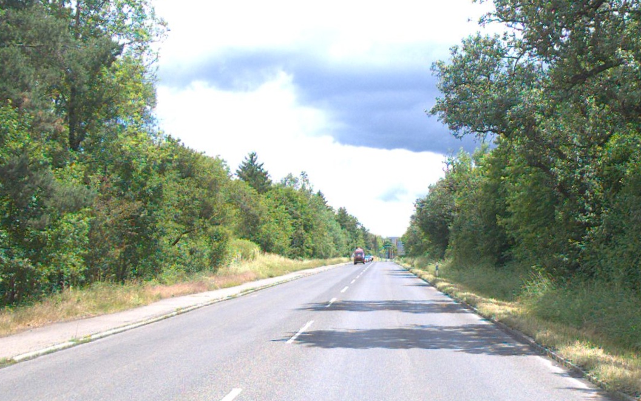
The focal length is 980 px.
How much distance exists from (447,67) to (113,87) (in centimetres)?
1227

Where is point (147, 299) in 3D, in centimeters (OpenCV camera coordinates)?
(-587, 322, 3403)

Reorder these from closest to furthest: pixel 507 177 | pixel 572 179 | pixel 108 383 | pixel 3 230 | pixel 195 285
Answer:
1. pixel 108 383
2. pixel 3 230
3. pixel 572 179
4. pixel 195 285
5. pixel 507 177

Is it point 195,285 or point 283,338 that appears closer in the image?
point 283,338

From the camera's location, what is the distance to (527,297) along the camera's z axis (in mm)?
28003

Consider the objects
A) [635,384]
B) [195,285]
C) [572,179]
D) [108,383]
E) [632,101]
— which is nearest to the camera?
[635,384]

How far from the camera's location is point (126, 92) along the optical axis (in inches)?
1451

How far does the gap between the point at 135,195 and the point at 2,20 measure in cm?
1663

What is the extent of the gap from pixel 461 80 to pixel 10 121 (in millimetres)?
15166

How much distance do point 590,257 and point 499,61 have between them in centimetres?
681

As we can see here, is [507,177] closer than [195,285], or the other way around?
[195,285]

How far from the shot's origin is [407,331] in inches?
777

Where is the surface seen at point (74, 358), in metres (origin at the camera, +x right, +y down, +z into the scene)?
(-4.12, 2.54, 16.85)

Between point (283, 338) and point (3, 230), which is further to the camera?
point (3, 230)

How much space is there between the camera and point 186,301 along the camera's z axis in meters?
36.1

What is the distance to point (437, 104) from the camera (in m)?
32.9

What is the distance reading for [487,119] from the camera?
29.2m

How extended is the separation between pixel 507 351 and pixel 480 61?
55.8 ft

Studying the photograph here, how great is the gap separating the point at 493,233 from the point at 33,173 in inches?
1212

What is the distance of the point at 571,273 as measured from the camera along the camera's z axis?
2969 cm

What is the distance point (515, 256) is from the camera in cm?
4839

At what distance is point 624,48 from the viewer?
17.6 metres

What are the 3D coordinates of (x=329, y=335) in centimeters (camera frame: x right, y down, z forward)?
(18, 249, 1893)
